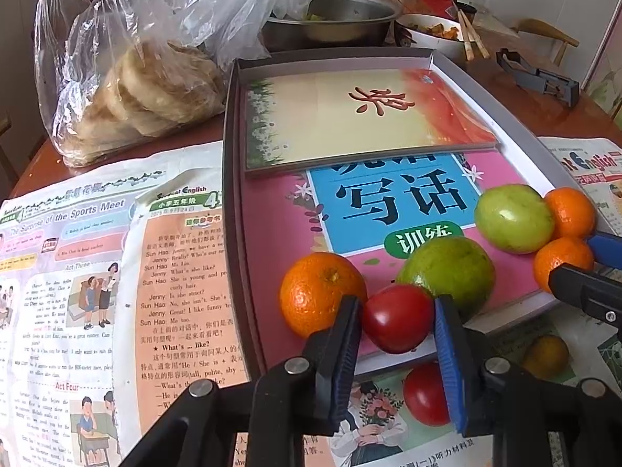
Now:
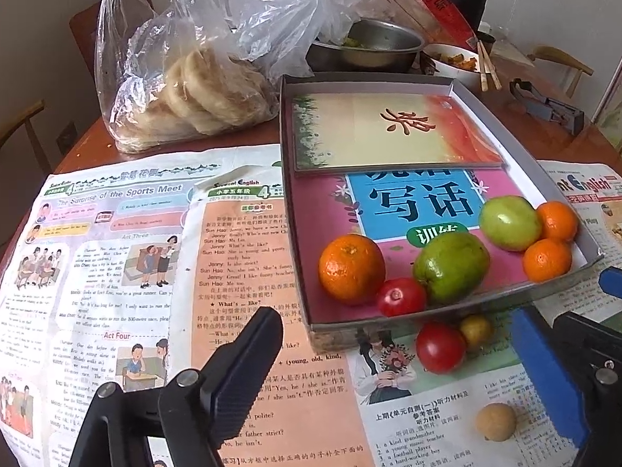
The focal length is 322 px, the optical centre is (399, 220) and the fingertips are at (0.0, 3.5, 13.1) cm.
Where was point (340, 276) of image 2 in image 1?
[306, 306]
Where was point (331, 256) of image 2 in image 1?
[294, 279]
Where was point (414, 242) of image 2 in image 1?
[395, 252]
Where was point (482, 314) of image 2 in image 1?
[489, 345]
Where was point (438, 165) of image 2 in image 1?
[420, 150]
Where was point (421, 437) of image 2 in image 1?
out of view
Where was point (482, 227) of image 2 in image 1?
[480, 226]
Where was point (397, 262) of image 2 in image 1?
[375, 280]
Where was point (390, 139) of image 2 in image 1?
[361, 123]
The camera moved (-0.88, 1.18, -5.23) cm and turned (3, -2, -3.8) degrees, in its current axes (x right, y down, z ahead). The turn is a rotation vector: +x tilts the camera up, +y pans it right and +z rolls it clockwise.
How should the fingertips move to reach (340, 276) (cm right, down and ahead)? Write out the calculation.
Match in image 1: (306, 306)
Lens distortion: too large to triangulate
Estimated depth: about 16.9 cm
Right of the camera = (x - centre x) * depth / focal length = (340 - 399) * 16.9 / 322 = -3.1 cm
Down from the camera = (y - centre y) * depth / focal length = (276 - 220) * 16.9 / 322 = 2.9 cm
Offset = (right, down, depth) - fingertips = (-3.1, 2.9, 16.9) - (0.0, 3.5, 13.1) = (-3.1, -0.6, 3.8) cm
Is that point where the fingertips would close? no
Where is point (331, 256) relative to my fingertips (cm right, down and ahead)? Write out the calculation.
Match in image 1: (294, 279)
Lens distortion: too large to triangulate
Estimated depth: about 17.5 cm
Right of the camera = (x - centre x) * depth / focal length = (331 - 399) * 17.5 / 322 = -3.7 cm
Down from the camera = (y - centre y) * depth / focal length = (256 - 220) * 17.5 / 322 = 2.0 cm
Offset = (right, down, depth) - fingertips = (-3.7, 2.0, 17.5) - (0.0, 3.5, 13.1) = (-3.7, -1.5, 4.4) cm
Is that point where the fingertips would close? no
